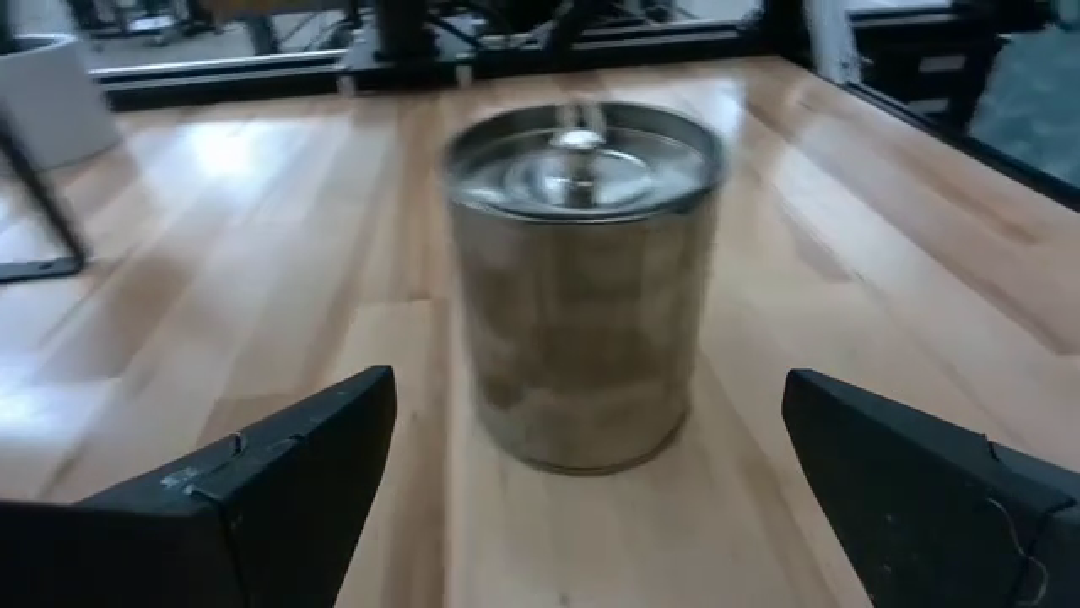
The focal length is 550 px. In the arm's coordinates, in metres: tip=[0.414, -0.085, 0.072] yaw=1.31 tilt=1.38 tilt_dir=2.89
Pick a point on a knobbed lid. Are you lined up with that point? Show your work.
Knobbed lid: pixel (583, 161)
Spot straight below the gripper: (590, 590)
Offset right in the picture ≈ 0.001 m
Offset up in the picture ≈ 0.054 m
Picture right, in the arm's axes = (cos(yaw), sin(yaw)) = (cos(1.31), sin(1.31)) = (0.258, 0.966)
Picture up, in the arm's axes = (-sin(yaw), cos(yaw)) = (-0.966, 0.258)
Move = offset right × picture right + offset up × picture up = 0.001 × (0.258, 0.966) + 0.054 × (-0.966, 0.258) = (-0.052, 0.015) m
New position = tip + move = (0.414, -0.085) + (-0.052, 0.015) = (0.362, -0.070) m
Length of the move = √((-0.052)² + 0.015²) = 0.054 m
Lined up (within 0.02 m)? 0.054 ≥ 0.02, so no
